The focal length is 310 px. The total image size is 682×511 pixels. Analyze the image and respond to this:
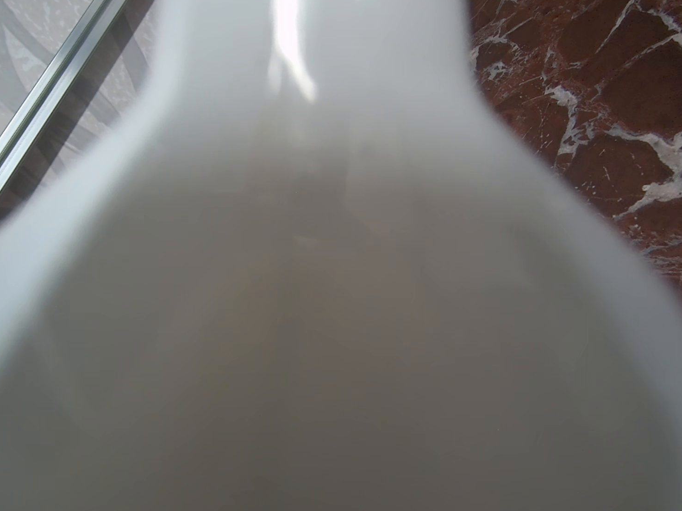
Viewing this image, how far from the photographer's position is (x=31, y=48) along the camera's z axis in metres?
0.381

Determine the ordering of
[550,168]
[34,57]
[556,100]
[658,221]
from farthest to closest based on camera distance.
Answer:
[34,57]
[556,100]
[550,168]
[658,221]

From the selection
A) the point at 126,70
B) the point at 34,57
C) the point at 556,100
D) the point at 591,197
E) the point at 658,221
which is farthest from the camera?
the point at 126,70

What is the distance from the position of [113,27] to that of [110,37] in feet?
0.050

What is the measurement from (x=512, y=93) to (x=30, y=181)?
0.637 m

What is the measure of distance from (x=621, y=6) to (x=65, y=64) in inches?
25.71

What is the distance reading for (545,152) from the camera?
320mm

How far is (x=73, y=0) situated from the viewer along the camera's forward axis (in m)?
0.406

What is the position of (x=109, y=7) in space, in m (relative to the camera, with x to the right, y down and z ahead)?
(-0.339, -0.341, 0.411)

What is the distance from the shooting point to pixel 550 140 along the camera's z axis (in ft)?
1.054

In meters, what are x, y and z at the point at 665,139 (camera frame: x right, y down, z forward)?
(0.243, -0.083, 0.265)

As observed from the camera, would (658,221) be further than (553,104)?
No

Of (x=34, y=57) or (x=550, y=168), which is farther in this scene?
(x=34, y=57)

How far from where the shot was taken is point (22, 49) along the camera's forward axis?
1.229 feet

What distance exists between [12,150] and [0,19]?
0.168 m

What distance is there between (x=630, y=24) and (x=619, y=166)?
0.150 m

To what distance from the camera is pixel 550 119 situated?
33.1cm

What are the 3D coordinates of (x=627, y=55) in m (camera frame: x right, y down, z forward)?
(0.256, -0.171, 0.310)

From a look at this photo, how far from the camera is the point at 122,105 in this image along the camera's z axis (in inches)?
18.11

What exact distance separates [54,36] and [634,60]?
0.688m

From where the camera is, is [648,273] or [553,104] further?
[553,104]

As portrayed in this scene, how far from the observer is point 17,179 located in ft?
1.256

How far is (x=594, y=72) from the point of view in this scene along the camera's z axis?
32.2 centimetres
